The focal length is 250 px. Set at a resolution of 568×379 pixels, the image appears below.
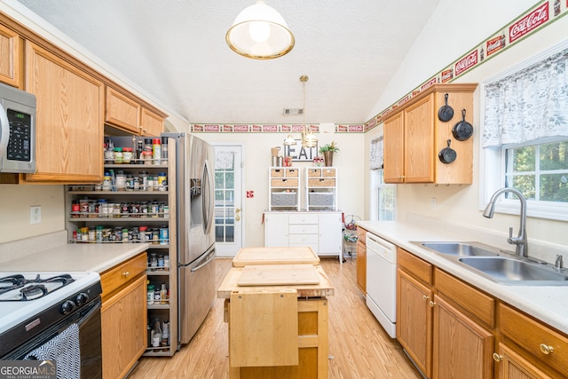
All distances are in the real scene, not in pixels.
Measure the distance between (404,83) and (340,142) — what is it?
170 centimetres

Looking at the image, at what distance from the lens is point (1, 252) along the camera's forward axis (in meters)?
1.51

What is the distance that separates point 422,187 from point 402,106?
3.17 ft

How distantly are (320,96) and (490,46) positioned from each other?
234cm

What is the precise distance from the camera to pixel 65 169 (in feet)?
5.09

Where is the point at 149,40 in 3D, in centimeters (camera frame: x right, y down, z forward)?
(-151, -167, 275)

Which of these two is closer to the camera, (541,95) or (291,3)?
(541,95)

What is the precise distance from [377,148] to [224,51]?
106 inches

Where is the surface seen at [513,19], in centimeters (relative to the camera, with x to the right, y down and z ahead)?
(162, -119, 173)

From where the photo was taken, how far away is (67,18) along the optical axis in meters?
2.10

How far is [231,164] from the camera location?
4766mm

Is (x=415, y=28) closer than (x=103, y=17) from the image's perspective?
No

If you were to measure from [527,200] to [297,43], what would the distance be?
272 cm

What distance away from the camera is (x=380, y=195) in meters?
4.26

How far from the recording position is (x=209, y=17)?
2.59m

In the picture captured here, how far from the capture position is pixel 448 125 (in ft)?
6.82

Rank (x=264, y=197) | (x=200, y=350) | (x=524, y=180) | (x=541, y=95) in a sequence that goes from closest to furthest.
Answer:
(x=541, y=95) < (x=524, y=180) < (x=200, y=350) < (x=264, y=197)

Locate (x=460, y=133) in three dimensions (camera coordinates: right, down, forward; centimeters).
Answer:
(146, -46, 204)

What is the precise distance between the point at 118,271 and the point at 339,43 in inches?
127

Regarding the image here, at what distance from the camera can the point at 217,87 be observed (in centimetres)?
375

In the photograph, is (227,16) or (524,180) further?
(227,16)

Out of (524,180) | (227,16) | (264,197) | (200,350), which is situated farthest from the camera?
(264,197)

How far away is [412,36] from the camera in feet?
9.47
